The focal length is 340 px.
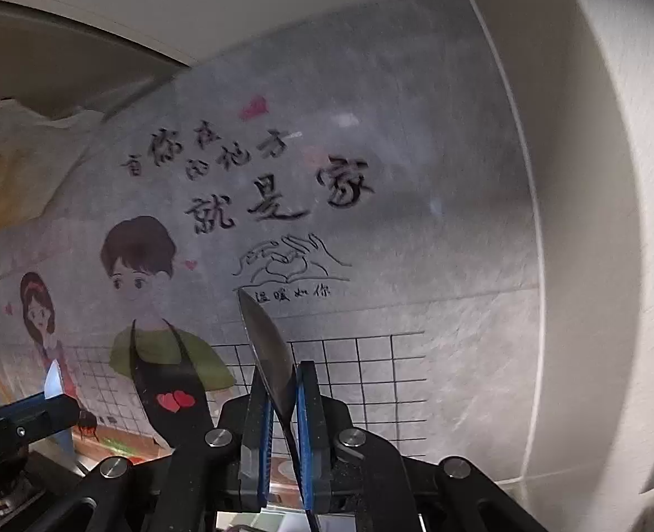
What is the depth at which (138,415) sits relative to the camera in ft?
1.729

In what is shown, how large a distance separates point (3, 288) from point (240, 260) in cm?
78.6

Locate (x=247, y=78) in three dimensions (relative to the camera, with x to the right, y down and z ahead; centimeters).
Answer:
(-8.9, -22.9, 36.3)

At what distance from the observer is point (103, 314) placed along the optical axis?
0.497 meters

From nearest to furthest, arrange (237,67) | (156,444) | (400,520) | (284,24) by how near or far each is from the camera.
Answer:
(400,520)
(284,24)
(237,67)
(156,444)

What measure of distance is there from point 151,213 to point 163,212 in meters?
0.024

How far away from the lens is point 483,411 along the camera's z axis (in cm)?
37.0

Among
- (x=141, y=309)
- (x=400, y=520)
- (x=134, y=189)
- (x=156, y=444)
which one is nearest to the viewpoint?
(x=400, y=520)

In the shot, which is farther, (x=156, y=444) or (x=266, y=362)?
(x=156, y=444)

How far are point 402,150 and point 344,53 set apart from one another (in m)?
0.131

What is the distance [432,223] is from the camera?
0.349m

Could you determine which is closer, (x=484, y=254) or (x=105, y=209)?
(x=484, y=254)

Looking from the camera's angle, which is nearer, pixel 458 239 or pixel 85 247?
pixel 458 239

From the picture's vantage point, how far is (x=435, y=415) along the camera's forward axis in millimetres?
386

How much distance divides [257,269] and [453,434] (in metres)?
0.330

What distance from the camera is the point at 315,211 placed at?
37.7cm

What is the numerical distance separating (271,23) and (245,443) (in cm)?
41.8

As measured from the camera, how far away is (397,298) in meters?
0.373

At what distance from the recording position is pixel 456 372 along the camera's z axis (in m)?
0.370

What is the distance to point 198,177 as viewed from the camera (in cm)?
40.3

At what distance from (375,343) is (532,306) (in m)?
0.190

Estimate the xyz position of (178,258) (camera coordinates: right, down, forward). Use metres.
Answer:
(-0.201, -0.011, 0.433)

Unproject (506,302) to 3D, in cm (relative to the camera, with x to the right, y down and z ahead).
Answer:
(20.1, 3.8, 34.3)
